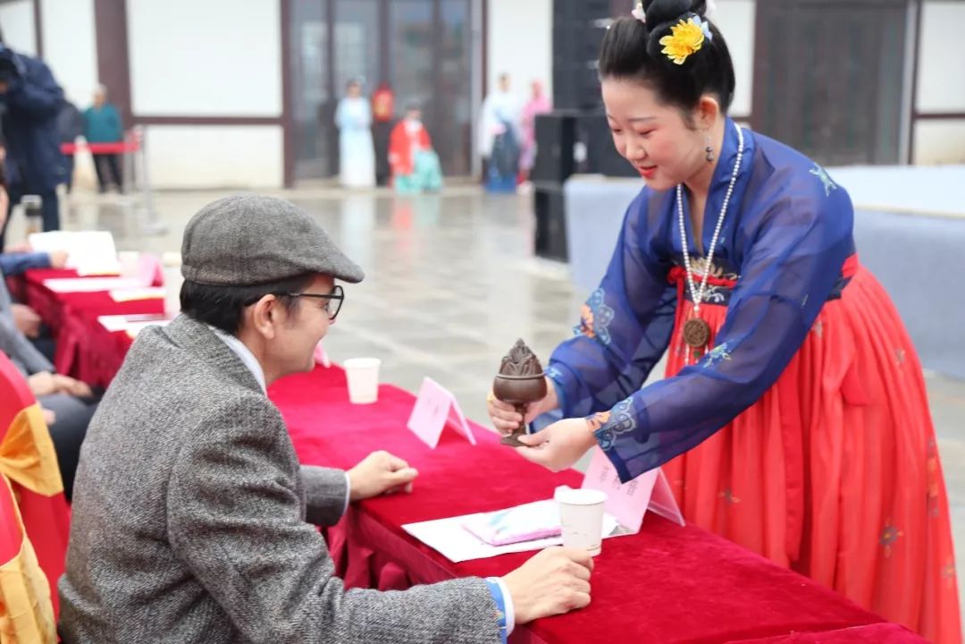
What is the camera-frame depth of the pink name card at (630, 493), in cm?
178.8
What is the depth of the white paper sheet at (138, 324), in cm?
341.4
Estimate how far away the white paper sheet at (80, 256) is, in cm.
452.3
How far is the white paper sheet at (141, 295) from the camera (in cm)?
378.7
